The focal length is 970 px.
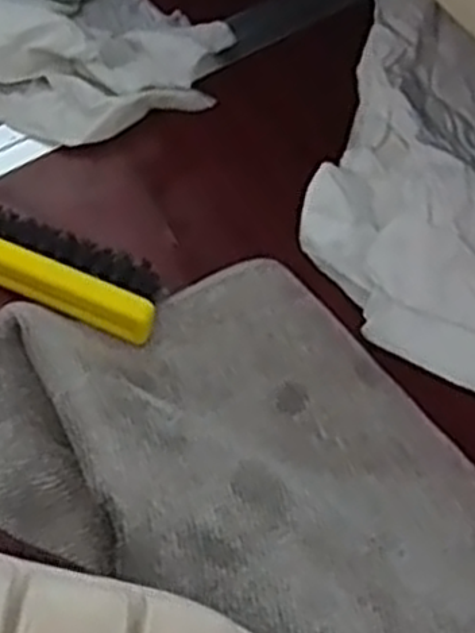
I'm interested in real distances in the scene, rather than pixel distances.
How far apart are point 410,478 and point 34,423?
127 millimetres

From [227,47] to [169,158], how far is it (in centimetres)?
5.6

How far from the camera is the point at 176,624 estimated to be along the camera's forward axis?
0.759 feet

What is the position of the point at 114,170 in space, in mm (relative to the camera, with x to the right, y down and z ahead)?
(-51, -60, 393)

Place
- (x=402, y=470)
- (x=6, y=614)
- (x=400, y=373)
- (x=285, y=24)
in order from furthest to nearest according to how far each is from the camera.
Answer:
(x=285, y=24) → (x=400, y=373) → (x=402, y=470) → (x=6, y=614)

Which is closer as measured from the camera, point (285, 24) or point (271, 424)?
point (271, 424)

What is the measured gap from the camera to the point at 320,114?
1.352 ft

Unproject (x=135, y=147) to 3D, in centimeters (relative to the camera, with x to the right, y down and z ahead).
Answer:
(-4.2, -7.1, 40.0)

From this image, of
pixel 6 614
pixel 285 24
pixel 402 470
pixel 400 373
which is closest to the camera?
pixel 6 614

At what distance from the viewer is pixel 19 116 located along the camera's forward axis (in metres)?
0.392

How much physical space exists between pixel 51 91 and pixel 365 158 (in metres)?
0.132

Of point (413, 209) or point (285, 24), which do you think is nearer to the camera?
point (413, 209)

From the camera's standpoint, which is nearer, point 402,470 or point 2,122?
point 402,470

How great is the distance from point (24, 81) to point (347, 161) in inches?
5.48

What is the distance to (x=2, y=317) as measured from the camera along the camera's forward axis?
0.342 m

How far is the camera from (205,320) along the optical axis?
35.2cm

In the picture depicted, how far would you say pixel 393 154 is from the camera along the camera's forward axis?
1.275 feet

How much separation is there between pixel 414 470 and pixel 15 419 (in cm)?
13.5

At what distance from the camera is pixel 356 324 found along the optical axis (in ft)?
1.208

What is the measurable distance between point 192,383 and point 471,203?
0.120m

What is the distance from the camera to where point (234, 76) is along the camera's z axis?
417mm

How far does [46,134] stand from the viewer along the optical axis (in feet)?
1.279

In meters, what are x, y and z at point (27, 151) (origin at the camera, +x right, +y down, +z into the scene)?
(-0.087, -0.068, 0.392)
